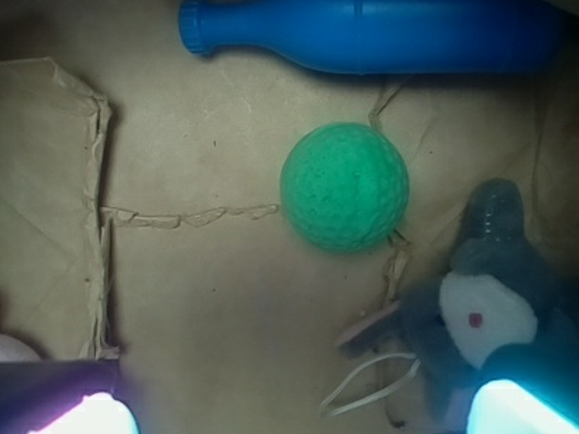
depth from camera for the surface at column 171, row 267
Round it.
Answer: 0.15 m
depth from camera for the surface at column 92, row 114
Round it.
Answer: 0.15 m
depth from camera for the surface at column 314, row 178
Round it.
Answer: 0.13 m
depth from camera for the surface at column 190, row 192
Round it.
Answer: 0.15 m
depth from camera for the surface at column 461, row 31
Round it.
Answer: 0.12 m
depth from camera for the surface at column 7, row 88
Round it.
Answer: 0.15 m
